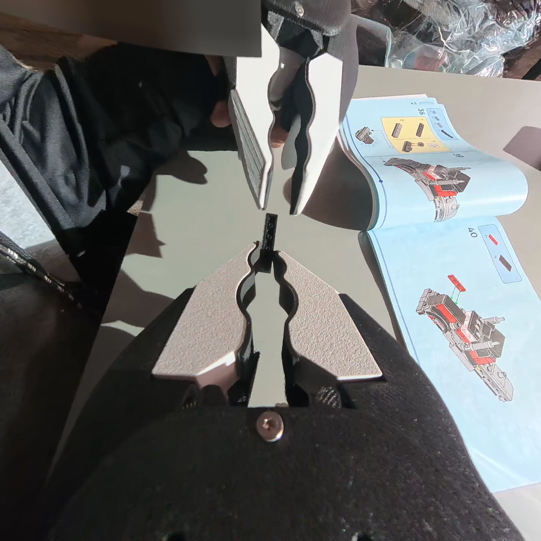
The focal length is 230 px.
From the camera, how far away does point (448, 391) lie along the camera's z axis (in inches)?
6.55

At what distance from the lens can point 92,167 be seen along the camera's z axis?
208 millimetres

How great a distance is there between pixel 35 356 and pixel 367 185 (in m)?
0.330

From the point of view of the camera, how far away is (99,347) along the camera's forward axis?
0.171 meters

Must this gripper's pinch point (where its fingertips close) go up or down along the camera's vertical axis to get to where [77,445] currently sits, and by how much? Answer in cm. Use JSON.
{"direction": "down", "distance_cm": 5.3}

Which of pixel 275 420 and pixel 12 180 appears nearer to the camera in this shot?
pixel 275 420

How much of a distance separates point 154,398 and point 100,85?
0.257 meters

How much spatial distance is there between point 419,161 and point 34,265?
0.334 metres

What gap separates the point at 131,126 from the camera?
0.671 ft

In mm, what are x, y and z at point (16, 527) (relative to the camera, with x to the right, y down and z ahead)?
(-167, 169, 149)

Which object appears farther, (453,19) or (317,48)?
(453,19)

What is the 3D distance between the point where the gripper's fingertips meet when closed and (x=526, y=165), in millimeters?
305

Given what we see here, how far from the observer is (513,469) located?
0.151 metres

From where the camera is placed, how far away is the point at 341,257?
0.202 meters

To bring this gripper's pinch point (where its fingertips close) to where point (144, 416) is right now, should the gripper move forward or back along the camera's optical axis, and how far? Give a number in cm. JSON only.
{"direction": "back", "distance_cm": 9.8}

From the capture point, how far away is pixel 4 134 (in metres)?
0.159

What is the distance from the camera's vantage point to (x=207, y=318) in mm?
82

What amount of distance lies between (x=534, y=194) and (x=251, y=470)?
0.347 meters

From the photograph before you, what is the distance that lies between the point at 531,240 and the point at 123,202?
0.400 meters

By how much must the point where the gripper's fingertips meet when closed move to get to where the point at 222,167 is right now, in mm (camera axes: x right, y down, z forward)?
(-48, -91, 80)

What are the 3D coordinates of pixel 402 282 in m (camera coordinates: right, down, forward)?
(0.112, 0.010, 0.194)

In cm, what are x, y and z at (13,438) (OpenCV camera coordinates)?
(-19.3, 12.6, 17.0)

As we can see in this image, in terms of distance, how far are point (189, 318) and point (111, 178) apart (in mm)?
211

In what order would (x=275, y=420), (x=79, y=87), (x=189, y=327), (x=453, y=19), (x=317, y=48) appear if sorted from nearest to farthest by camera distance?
(x=275, y=420) < (x=189, y=327) < (x=317, y=48) < (x=79, y=87) < (x=453, y=19)

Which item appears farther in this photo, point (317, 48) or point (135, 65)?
point (135, 65)

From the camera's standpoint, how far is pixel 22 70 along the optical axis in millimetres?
183

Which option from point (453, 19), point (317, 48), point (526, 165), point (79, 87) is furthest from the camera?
point (453, 19)
